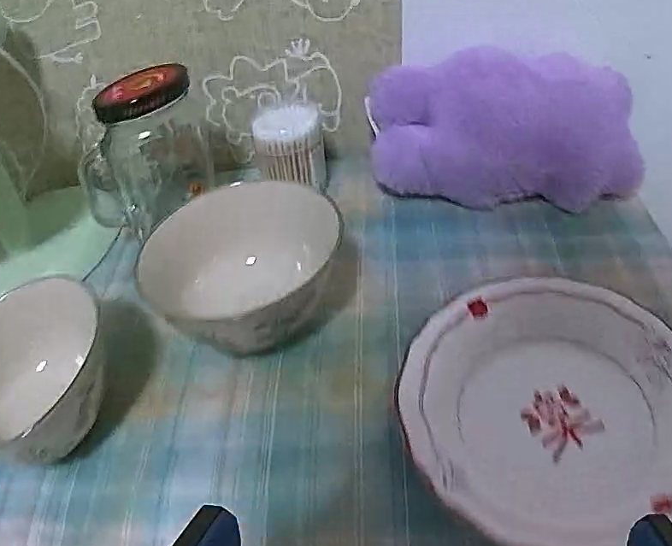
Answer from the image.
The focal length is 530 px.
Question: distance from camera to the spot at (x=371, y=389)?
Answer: 11.8 in

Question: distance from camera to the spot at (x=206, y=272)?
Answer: 13.5 in

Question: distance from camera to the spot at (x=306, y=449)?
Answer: 10.9 in

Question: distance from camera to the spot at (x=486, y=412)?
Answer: 10.7 in

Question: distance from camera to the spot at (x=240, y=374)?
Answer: 12.6 in

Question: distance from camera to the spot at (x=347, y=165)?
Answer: 19.1 in

